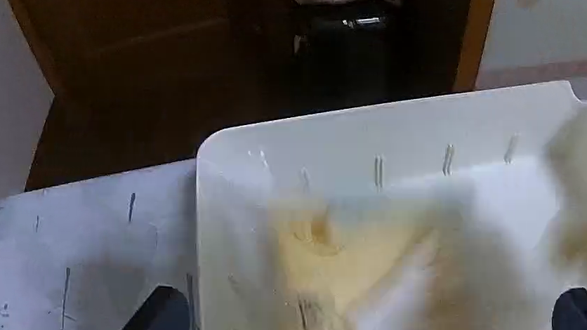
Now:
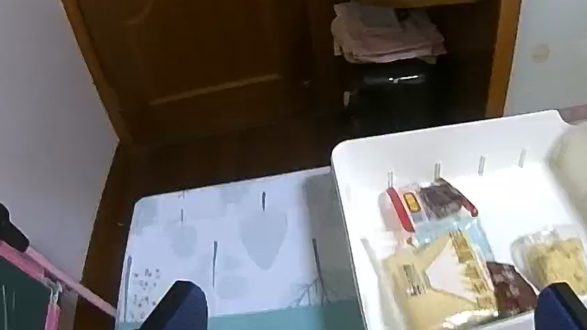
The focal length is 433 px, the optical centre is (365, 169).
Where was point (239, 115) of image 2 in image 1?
[181, 64]
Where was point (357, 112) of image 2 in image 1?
[306, 61]
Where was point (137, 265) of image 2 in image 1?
out of view
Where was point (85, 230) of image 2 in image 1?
hidden
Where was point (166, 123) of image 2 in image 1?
[102, 76]
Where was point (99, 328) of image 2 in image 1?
hidden
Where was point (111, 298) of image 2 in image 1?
hidden
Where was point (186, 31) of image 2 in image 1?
out of view
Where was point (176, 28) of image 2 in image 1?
out of view
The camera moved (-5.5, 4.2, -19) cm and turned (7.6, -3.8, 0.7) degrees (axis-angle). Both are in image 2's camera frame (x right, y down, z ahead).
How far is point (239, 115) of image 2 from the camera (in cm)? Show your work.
Match in image 1: (181, 64)
Lens distortion: too large to triangulate
Depth ≈ 167.2 cm
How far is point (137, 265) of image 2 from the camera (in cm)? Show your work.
Match in image 1: out of view, so can't triangulate
Depth ≈ 47.0 cm
